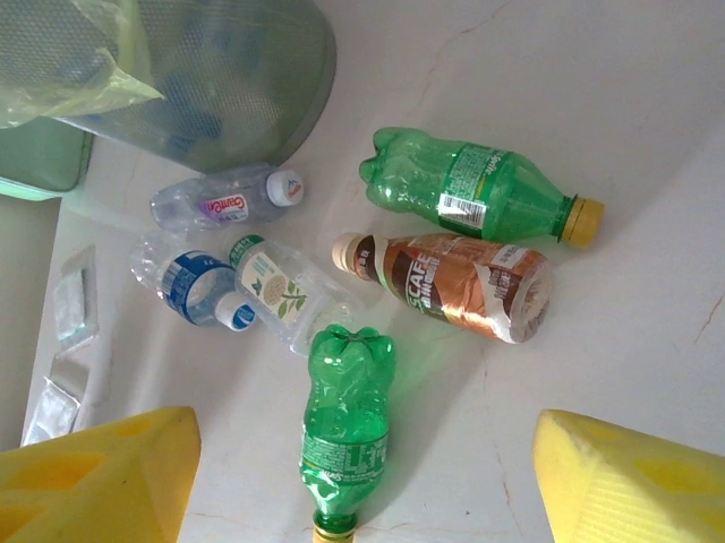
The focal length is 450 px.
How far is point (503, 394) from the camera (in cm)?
29.9
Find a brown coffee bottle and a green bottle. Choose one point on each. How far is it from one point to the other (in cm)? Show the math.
Brown coffee bottle: pixel (459, 283), depth ≈ 26.7 cm
Green bottle: pixel (346, 430), depth ≈ 29.5 cm
Gap in the image plane ≈ 12.0 cm
Depth gap = 29.5 - 26.7 = 2.8 cm
Straight-line distance = √(gap in the image plane² + depth gap²) = √(12.0² + 2.8²) = 12.3 cm
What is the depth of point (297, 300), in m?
0.33
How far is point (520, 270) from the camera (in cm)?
24.9
